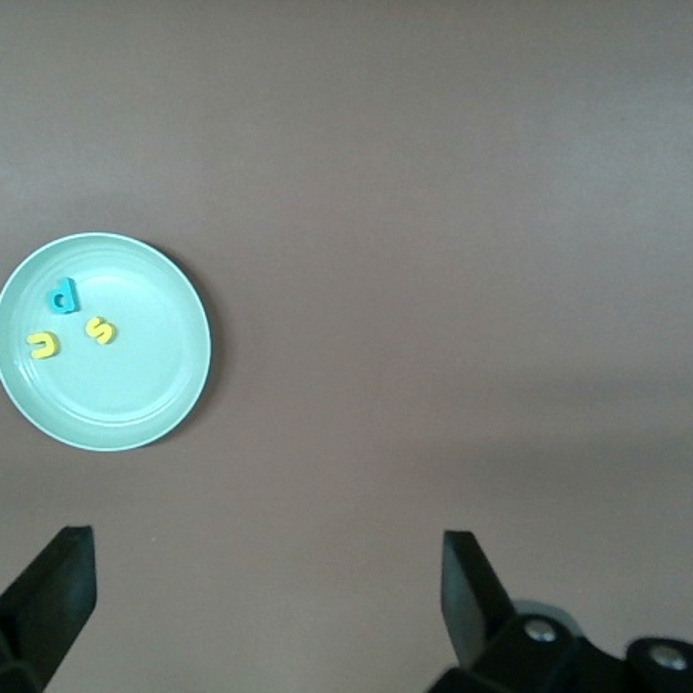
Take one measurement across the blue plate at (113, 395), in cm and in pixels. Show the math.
True span ≈ 19.8 cm
Edge pixels: (101, 233), (101, 450)
Span in pixels = 450 - 233 = 217 px
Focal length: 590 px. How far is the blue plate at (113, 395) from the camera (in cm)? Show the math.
Depth = focal length · true span / span in pixels = 590 · 19.8 / 217 = 53.8 cm
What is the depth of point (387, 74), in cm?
51.9
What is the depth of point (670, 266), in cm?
53.3
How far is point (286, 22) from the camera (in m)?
0.516
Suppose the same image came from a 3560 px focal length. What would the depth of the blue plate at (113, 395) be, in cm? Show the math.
Depth = focal length · true span / span in pixels = 3560 · 19.8 / 217 = 324.8 cm
